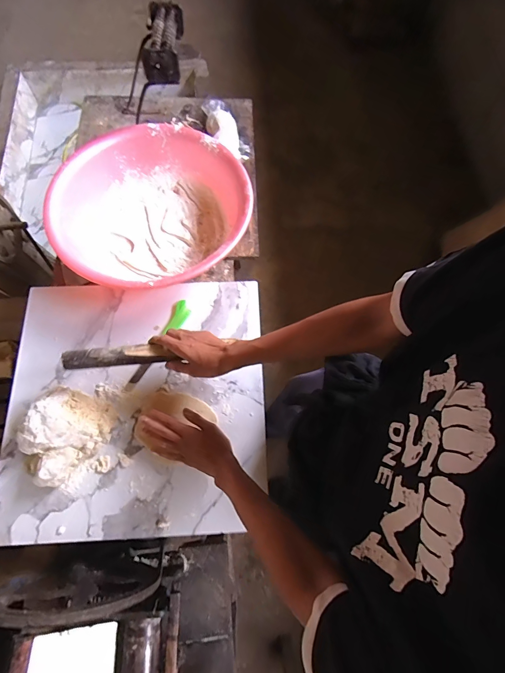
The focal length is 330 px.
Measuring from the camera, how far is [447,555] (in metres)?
0.23

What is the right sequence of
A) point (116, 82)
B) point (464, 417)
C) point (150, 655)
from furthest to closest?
point (116, 82), point (150, 655), point (464, 417)

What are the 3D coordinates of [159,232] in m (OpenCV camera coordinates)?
(-0.219, -0.245, 0.789)

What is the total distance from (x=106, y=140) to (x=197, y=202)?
0.763 feet

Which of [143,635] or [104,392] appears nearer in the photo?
[143,635]

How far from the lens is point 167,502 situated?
602 mm

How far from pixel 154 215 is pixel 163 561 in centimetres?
80.5

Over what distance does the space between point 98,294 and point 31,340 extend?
0.17m

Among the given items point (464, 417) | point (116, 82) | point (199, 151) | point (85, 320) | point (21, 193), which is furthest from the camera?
point (116, 82)

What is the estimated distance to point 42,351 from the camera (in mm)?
692

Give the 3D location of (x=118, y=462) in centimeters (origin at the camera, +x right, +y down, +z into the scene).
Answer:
(-24.7, 23.3, 62.0)

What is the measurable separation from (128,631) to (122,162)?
3.019 ft

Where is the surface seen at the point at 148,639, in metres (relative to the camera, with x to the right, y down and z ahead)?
(-0.164, 0.480, 0.530)

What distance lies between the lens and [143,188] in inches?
32.61

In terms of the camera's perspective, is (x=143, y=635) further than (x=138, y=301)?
No

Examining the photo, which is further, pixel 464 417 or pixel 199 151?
pixel 199 151

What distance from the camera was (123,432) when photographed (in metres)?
0.64

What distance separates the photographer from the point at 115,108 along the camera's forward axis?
927mm

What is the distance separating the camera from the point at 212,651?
710mm

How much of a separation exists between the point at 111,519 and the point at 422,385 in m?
0.56

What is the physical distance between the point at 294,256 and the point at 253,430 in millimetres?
1514

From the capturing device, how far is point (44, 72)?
1.93m

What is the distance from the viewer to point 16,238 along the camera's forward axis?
1075mm
